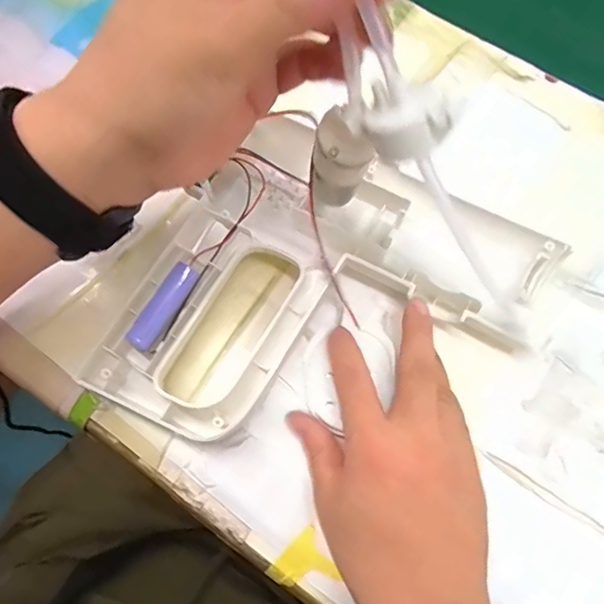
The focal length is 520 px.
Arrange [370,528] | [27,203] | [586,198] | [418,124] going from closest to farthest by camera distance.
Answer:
[418,124]
[27,203]
[370,528]
[586,198]

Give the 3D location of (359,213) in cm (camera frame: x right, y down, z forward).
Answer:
(3.5, -5.4, 31.6)

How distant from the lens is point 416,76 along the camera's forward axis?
33.6 centimetres

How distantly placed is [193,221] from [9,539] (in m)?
0.33

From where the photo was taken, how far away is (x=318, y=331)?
0.957 ft

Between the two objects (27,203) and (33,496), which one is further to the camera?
(33,496)

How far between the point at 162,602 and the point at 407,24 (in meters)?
0.40

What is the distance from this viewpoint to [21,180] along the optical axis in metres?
0.19

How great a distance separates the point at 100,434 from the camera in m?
0.28

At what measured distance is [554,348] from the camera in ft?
0.95

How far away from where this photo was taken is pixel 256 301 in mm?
302

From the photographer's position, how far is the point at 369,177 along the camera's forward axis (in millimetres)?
293

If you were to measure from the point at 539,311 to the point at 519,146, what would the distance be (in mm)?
105

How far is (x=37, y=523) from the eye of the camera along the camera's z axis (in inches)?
16.97

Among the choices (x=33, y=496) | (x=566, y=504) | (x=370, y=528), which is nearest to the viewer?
(x=370, y=528)

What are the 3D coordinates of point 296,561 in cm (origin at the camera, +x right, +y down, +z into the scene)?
(-0.3, 13.1, 26.2)

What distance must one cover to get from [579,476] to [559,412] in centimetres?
3.3

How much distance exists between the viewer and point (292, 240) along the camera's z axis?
0.984 ft

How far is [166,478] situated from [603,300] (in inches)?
10.33

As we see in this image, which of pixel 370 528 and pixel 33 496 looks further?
pixel 33 496

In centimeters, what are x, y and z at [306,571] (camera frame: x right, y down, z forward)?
(0.2, 13.6, 26.1)

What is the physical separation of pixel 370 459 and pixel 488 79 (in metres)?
0.26
